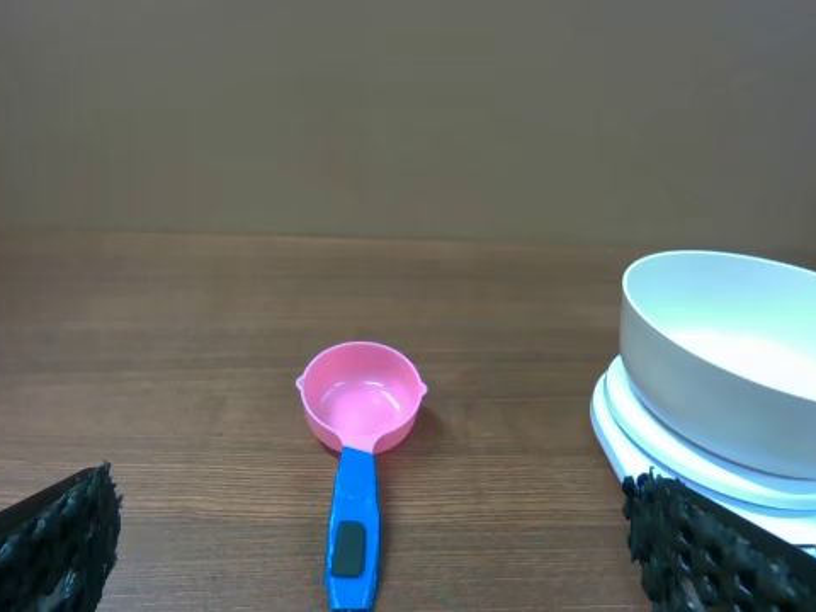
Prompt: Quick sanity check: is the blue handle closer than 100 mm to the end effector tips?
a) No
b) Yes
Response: a)

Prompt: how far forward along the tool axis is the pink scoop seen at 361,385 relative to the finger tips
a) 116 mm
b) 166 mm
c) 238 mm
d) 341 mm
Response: c)

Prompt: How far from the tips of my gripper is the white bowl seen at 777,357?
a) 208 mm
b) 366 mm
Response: b)

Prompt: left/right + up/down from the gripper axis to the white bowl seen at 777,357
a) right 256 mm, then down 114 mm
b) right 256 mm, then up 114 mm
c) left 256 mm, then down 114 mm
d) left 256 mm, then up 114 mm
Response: a)

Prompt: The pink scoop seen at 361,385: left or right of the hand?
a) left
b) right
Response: a)

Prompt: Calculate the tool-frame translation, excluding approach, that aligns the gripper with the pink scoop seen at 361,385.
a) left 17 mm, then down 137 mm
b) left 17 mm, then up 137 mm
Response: a)

